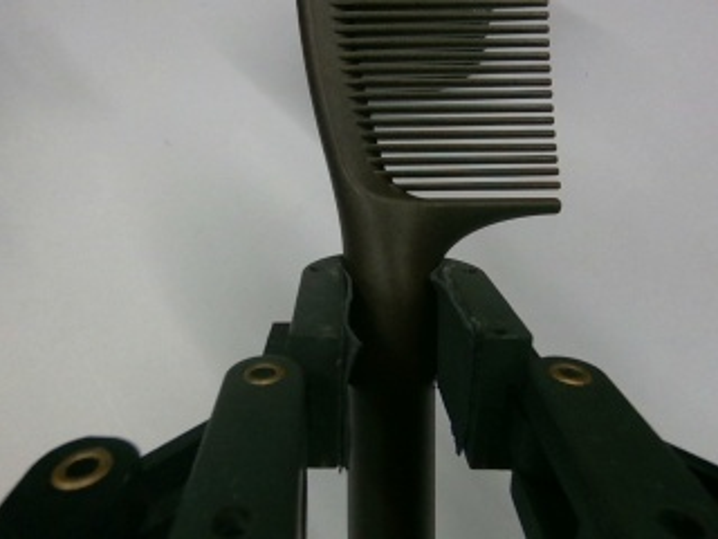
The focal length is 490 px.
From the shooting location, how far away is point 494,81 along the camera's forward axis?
0.08 metres

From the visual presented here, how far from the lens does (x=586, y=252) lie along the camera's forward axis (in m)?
0.20

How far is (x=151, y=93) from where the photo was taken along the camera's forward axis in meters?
0.25

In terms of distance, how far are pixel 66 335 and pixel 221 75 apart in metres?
0.15

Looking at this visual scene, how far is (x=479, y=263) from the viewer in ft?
0.65

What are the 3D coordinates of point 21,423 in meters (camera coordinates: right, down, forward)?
(-0.120, 0.055, 0.169)

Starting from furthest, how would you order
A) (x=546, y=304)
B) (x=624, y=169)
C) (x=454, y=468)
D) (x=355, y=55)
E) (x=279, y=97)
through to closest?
1. (x=279, y=97)
2. (x=624, y=169)
3. (x=546, y=304)
4. (x=454, y=468)
5. (x=355, y=55)

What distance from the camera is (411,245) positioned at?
0.08 meters

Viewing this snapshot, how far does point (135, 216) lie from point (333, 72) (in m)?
0.16

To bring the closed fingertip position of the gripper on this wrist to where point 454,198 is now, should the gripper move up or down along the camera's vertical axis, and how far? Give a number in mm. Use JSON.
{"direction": "up", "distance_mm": 20}

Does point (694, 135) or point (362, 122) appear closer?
point (362, 122)

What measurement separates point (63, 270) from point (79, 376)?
49mm

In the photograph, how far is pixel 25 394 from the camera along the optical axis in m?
0.17

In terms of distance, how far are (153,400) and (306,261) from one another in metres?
0.08

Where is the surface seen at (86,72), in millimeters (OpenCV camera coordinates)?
(-147, -106, 258)

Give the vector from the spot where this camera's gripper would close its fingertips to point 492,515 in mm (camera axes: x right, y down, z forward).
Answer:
(36, 70, 42)

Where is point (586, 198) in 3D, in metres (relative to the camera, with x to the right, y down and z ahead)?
(0.099, -0.031, 0.214)

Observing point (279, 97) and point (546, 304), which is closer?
point (546, 304)

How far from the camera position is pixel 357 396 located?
0.284ft

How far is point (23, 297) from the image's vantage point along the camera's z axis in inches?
7.60

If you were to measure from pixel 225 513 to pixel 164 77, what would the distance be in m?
0.26

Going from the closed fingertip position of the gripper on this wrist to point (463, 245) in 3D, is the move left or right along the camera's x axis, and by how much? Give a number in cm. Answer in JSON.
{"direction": "right", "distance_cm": 3.7}

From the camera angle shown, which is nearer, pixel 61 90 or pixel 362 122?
pixel 362 122

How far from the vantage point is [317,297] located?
3.17 inches

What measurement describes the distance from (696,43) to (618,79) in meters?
0.06

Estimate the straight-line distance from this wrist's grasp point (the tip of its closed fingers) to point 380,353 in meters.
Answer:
0.03

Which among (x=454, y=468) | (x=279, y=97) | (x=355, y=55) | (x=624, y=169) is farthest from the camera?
(x=279, y=97)
